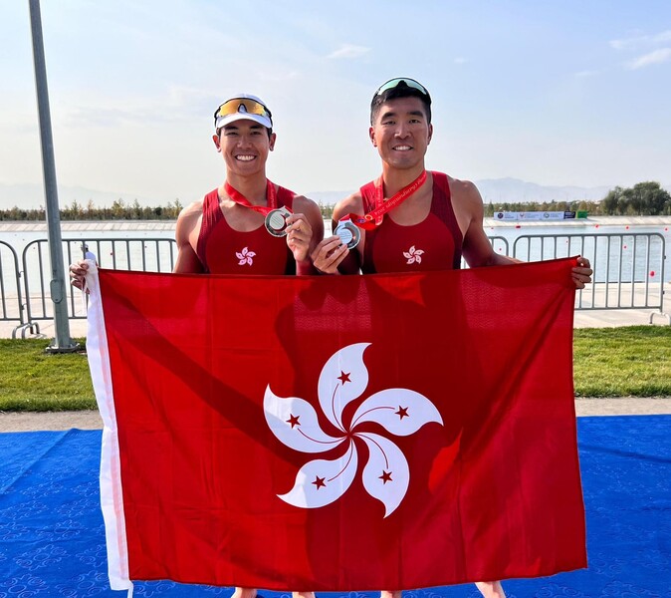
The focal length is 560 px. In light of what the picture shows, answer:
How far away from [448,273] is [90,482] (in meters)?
2.87

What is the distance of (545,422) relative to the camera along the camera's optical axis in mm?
2414

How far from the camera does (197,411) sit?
2.43 metres

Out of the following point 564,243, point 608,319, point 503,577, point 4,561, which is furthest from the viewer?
point 564,243

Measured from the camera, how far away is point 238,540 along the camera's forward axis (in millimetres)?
2428

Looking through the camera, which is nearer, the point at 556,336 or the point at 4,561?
the point at 556,336

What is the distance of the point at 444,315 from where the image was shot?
239cm

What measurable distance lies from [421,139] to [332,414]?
1.23 metres

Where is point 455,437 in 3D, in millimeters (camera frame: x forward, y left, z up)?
(2387, -509, -585)

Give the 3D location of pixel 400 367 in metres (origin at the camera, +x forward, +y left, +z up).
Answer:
(2.40, -0.28, -0.29)

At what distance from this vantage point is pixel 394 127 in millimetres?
2377

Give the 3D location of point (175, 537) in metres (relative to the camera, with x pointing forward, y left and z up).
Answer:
(2.45, 0.69, -1.04)

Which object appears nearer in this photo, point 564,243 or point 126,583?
point 126,583

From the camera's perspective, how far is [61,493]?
3625 mm

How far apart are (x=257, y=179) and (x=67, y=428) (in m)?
3.40

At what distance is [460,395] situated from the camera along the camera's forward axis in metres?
2.39

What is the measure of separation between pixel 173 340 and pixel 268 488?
0.76m

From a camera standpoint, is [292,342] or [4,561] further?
[4,561]

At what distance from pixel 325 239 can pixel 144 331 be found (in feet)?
2.98

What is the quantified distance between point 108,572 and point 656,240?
955 inches

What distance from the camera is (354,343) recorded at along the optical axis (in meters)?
2.40

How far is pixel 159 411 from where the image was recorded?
2.46 metres

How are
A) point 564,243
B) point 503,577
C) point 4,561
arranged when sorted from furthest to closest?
point 564,243 > point 4,561 > point 503,577
